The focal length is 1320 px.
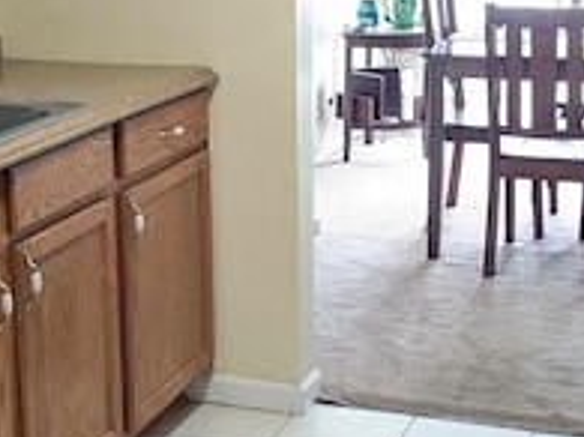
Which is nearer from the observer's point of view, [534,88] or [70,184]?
[70,184]

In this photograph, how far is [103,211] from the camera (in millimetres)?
2735

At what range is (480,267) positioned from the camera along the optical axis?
4.51 m

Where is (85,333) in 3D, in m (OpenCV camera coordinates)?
(-0.42, 0.23, 2.70)

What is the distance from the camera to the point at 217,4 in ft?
10.3

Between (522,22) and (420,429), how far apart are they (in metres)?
1.56

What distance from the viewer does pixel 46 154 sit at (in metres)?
2.48

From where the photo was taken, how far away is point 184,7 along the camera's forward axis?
3.17 m

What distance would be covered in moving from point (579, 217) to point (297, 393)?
2.10m

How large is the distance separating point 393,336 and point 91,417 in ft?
4.30

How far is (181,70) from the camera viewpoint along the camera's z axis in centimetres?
316

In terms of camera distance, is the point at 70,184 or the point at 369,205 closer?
the point at 70,184

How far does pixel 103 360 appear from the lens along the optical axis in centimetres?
279

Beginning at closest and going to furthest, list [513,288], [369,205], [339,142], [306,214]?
[306,214] < [513,288] < [369,205] < [339,142]

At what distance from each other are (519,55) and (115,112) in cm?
196

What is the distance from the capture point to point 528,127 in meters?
4.40

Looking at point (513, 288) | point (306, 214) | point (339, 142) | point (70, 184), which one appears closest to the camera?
point (70, 184)

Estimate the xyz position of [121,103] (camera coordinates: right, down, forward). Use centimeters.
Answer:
(-36, -24, 276)

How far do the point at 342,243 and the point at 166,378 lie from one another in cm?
180

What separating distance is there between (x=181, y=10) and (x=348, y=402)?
1.08 meters

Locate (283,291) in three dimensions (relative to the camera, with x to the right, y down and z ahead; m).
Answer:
(-0.02, 0.18, 3.27)

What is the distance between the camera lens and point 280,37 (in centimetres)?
311
